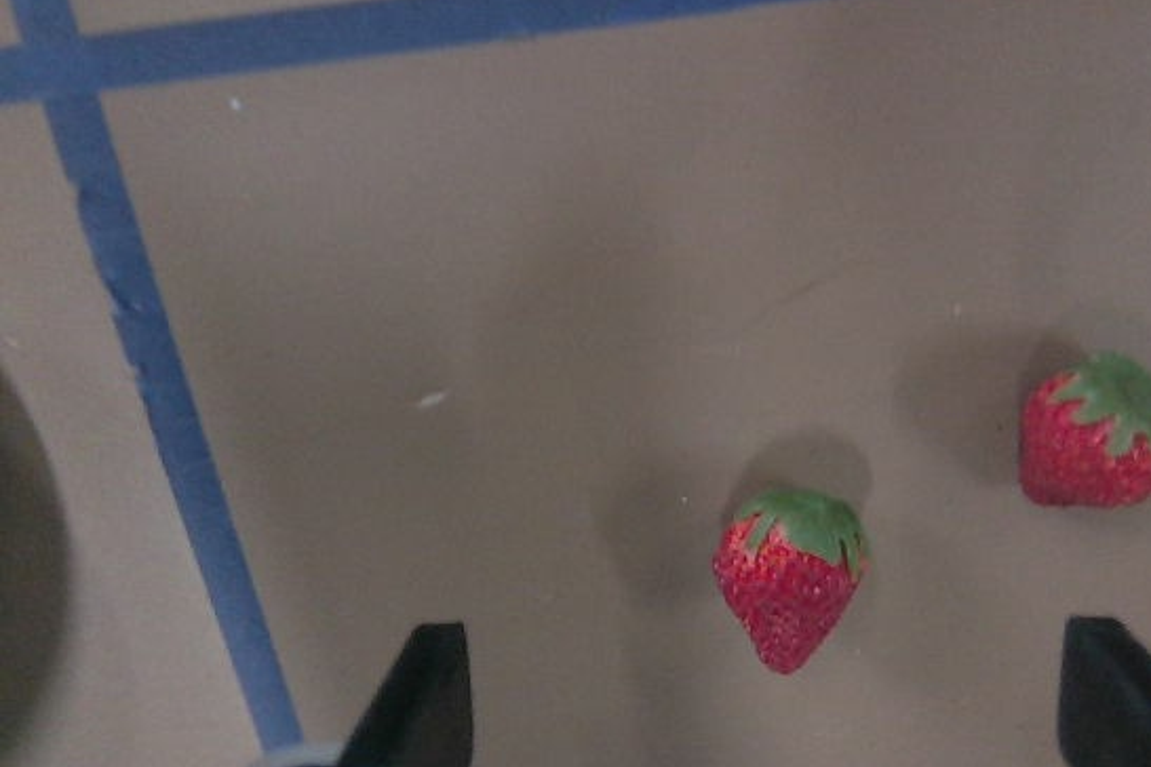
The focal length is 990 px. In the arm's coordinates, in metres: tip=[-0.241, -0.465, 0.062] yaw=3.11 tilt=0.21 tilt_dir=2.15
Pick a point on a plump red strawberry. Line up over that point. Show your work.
Plump red strawberry: at (789, 561)
Going straight down, the gripper lands at: (713, 480)
Gap right in the picture ≈ 0.011 m
Gap up in the picture ≈ -0.007 m
Picture right, in the arm's axes = (cos(yaw), sin(yaw)) = (cos(3.11), sin(3.11)) = (-1.000, 0.032)
Picture up, in the arm's axes = (-sin(yaw), cos(yaw)) = (-0.032, -1.000)
Move = gap right × picture right + gap up × picture up = 0.011 × (-1.000, 0.032) + (-0.007) × (-0.032, -1.000) = (-0.011, 0.007) m
Goal = tip + move = (-0.241, -0.465) + (-0.011, 0.007) = (-0.252, -0.458) m
Length of the move = √((-0.011)² + 0.007²) = 0.013 m
Lined up before the move (within 0.02 m)? 0.013 < 0.02, so yes
